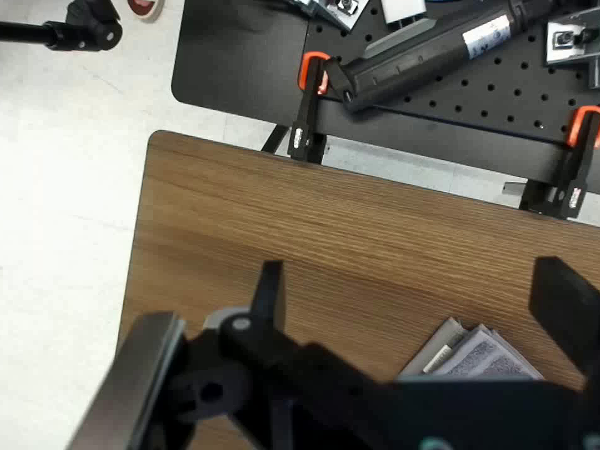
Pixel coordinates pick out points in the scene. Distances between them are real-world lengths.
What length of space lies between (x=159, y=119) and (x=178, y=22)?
0.259 m

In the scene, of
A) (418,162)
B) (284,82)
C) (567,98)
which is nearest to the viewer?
(567,98)

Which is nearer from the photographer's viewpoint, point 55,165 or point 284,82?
point 284,82

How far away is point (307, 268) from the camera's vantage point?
526 millimetres

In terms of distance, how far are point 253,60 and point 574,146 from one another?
0.348 metres

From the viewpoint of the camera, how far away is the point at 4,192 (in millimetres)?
1435

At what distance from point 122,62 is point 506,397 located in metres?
1.410

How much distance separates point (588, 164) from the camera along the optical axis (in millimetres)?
417

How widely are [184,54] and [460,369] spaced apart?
18.53 inches

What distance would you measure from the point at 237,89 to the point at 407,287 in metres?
0.292

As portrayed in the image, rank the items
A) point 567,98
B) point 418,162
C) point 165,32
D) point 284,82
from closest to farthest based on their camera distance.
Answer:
point 567,98
point 284,82
point 418,162
point 165,32

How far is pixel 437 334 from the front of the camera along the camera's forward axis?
0.504 m

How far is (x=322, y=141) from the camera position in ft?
1.781

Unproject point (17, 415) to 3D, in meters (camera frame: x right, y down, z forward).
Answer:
(-0.894, 0.609, 1.535)

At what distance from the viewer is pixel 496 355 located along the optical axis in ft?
1.604

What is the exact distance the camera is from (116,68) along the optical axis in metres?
1.310

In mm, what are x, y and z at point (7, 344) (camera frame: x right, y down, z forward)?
(-905, 374, 1504)

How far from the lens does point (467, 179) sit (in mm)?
1081

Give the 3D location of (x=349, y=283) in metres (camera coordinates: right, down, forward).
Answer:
(0.056, 0.067, 0.519)

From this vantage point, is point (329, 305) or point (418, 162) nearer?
point (329, 305)

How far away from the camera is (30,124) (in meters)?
1.388

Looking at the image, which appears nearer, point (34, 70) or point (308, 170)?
point (308, 170)

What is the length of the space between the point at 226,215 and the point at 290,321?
144 millimetres
